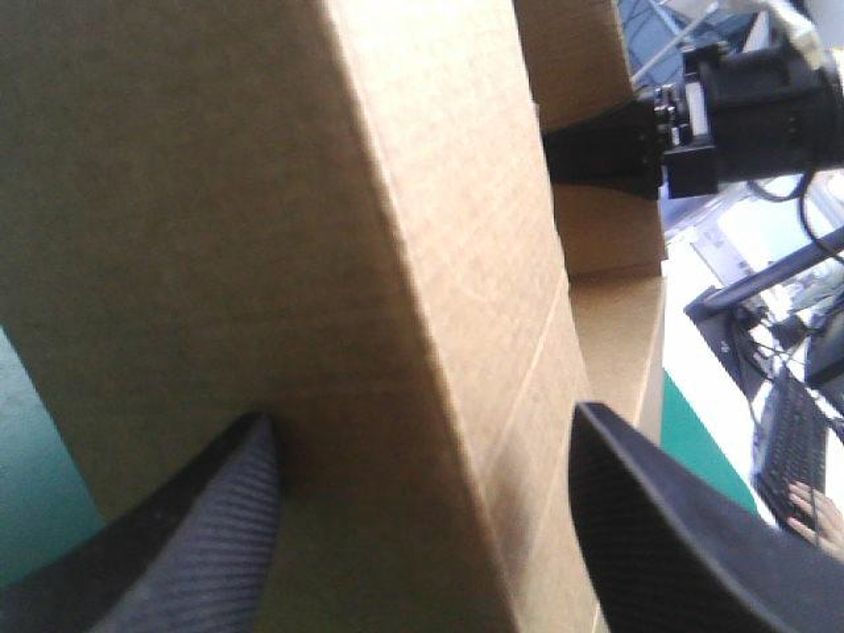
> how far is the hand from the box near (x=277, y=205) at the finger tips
Estimated at 5.3 centimeters.
